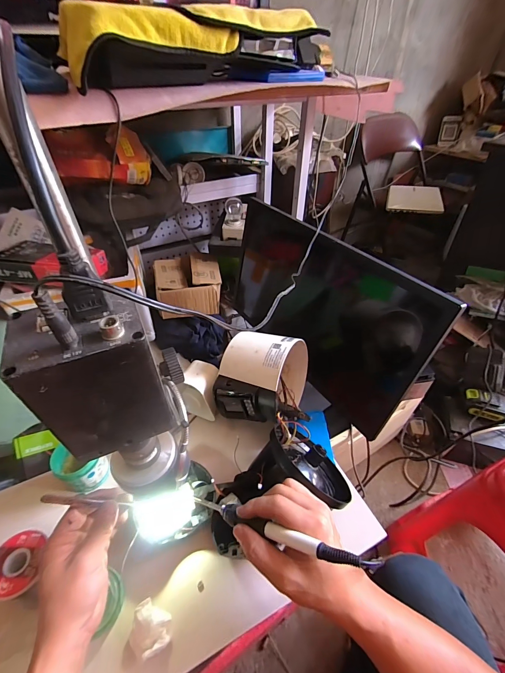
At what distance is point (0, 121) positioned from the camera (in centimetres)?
19.1

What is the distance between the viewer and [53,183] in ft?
0.741

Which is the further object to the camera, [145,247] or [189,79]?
[145,247]

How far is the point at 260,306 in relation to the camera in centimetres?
110.6

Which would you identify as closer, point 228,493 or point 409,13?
point 228,493

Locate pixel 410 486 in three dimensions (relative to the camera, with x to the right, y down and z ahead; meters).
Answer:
(0.465, 0.443, 0.885)

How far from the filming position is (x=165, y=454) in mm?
266

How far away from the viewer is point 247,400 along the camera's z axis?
46.2cm

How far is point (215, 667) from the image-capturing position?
1.763 ft

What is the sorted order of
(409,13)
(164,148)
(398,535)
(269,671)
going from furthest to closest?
(409,13)
(164,148)
(398,535)
(269,671)

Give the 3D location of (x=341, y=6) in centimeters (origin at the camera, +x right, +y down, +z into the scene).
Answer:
(35.0, -130.0, 118.5)

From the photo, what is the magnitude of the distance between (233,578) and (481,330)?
3.384 ft

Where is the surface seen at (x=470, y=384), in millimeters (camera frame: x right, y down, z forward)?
(663, 147, 914)

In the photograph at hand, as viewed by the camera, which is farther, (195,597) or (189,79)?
(189,79)

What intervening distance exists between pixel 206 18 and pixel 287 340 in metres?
0.476

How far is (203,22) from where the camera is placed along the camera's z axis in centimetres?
42.8

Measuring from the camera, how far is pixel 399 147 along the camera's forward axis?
1636mm

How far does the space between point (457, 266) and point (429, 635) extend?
1166 millimetres

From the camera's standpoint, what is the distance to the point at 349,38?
4.212ft

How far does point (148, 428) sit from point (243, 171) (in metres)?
1.289

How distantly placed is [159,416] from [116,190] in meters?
0.904

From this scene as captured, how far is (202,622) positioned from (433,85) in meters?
2.325

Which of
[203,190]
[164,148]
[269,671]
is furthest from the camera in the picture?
[164,148]
